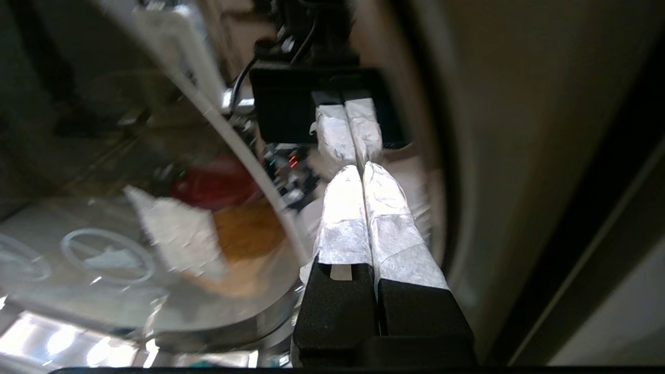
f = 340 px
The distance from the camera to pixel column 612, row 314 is 217mm.
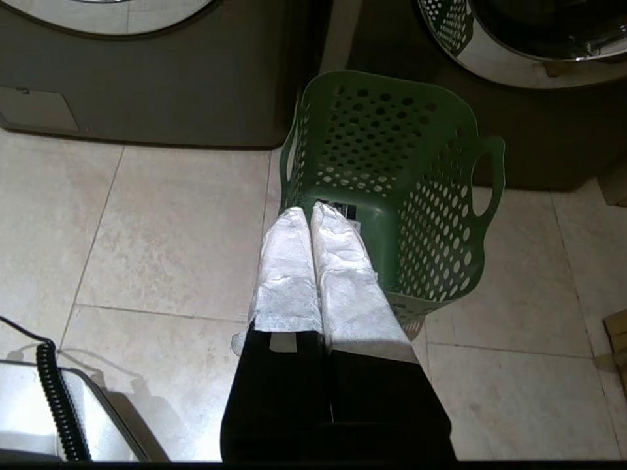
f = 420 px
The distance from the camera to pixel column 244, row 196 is 947mm.
